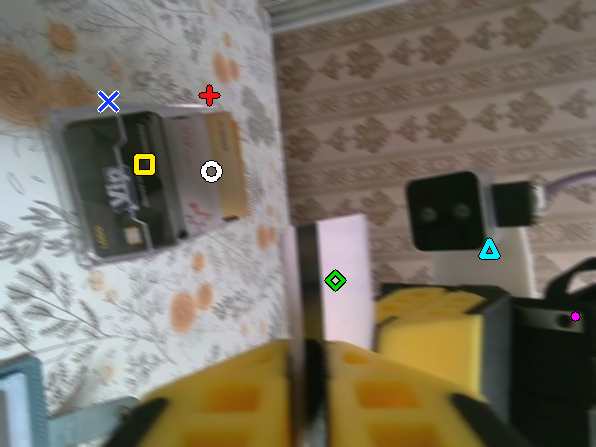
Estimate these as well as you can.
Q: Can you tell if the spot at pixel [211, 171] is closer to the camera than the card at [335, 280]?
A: No
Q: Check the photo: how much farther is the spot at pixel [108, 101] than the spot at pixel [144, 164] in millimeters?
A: 37
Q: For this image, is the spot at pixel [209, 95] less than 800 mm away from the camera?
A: Yes
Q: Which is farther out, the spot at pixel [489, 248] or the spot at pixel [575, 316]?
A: spot at pixel [489, 248]
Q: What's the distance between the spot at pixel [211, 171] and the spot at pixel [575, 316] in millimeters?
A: 247
